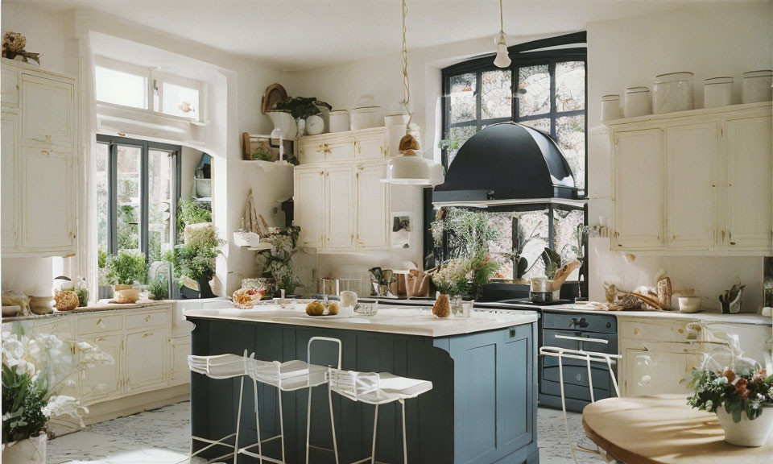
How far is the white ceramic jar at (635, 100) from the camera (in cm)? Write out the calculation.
Endpoints: (637, 86), (637, 116)
Real size ≈ 25.6 cm
Size in the image = 116 − 86 = 30 px
Focal length ≈ 670 px
Distance from the camera = focal length × real size ÷ size in the image = 670 × 25.6 ÷ 30 = 571.7 cm
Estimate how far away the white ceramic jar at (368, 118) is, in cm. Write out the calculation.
Endpoints: (350, 120), (383, 116)
Real size ≈ 35.9 cm
Size in the image = √((383 − 350)² + (120 − 116)²) = 33 px
Distance from the camera = focal length × real size ÷ size in the image = 670 × 35.9 ÷ 33 = 728.9 cm
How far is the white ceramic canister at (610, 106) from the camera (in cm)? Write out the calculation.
Endpoints: (610, 94), (610, 120)
Real size ≈ 23.1 cm
Size in the image = 120 − 94 = 26 px
Distance from the camera = focal length × real size ÷ size in the image = 670 × 23.1 ÷ 26 = 595.3 cm
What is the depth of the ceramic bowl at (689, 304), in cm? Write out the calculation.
Endpoints: (678, 305), (701, 305)
Real size ≈ 18.9 cm
Size in the image = 701 − 678 = 23 px
Distance from the camera = focal length × real size ÷ size in the image = 670 × 18.9 ÷ 23 = 550.6 cm
